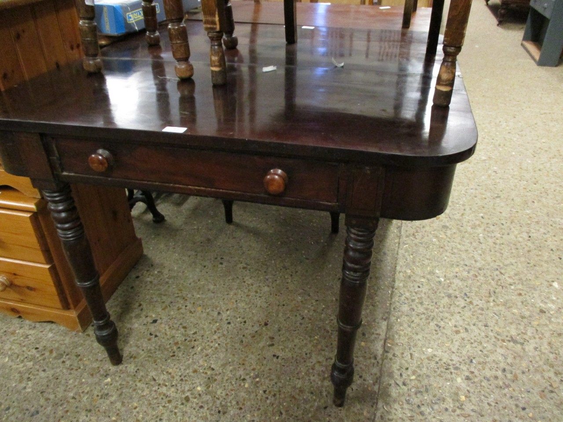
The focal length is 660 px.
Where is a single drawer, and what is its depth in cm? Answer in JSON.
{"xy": [200, 168], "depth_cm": 155.5}
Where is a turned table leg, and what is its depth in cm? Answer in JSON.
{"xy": [351, 303], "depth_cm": 165.7}
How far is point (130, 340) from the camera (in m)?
2.106
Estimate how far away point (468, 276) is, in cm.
236.1
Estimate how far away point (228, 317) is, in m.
2.198
